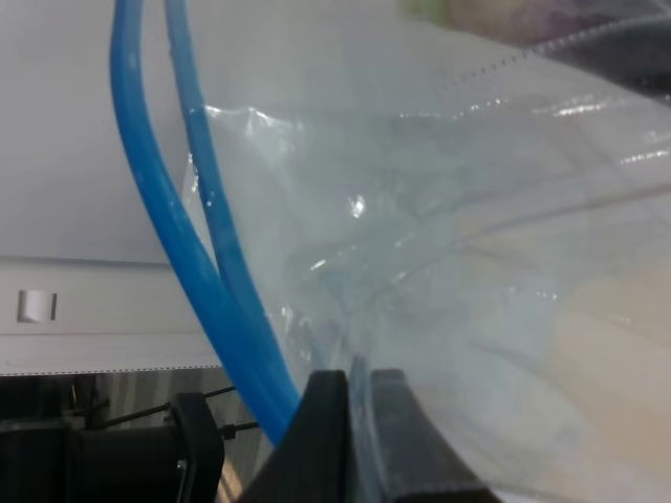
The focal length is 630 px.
[INFO] more distant of the point at 95,87 / the point at 114,227: the point at 114,227
[INFO] more distant of the point at 34,44 / the point at 305,471: the point at 34,44
[INFO] more distant of the point at 191,359 / the point at 115,201: the point at 191,359
[INFO] measured depth of the point at 108,117: 0.837 metres
[INFO] range the point at 115,201 to the point at 34,44: 0.266 metres
